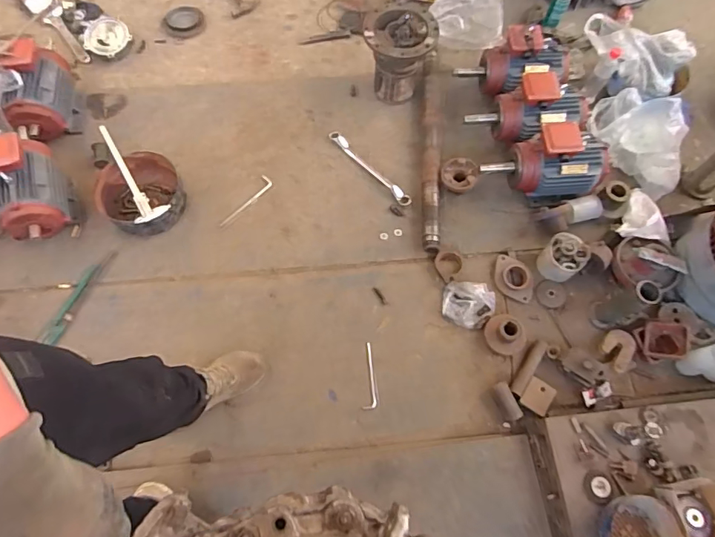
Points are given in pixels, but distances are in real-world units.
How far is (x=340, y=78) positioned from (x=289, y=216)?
1.944 ft

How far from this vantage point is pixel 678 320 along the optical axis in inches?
54.22

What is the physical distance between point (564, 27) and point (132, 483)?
85.45 inches

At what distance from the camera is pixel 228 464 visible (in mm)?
1235

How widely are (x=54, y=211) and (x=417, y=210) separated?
106.0 cm

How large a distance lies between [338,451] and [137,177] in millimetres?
1022

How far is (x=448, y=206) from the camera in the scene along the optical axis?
1570mm

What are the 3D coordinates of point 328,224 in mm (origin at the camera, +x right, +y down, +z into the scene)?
(-93, -140, 1504)

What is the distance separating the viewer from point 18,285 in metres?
1.365

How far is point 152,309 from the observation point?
1.363m

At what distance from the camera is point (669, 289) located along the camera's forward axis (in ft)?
4.525

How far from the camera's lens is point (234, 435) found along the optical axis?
4.193 feet

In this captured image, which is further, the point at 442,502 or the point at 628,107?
the point at 628,107

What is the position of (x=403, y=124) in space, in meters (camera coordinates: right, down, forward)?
(0.158, -0.500, 1.648)

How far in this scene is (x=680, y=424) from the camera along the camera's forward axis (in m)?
1.190

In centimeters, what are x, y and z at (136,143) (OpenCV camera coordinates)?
(-71.9, -40.6, 154.6)

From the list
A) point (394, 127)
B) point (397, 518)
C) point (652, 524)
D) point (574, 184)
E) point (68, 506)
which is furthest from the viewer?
point (394, 127)

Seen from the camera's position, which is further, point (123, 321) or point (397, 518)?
point (123, 321)

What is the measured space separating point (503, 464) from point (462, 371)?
0.259 metres

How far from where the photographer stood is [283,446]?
1.260 metres

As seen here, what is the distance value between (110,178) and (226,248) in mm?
433

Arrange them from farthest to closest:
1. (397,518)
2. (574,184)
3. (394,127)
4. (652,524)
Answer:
1. (394,127)
2. (574,184)
3. (652,524)
4. (397,518)

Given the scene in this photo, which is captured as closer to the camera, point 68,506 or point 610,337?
point 68,506
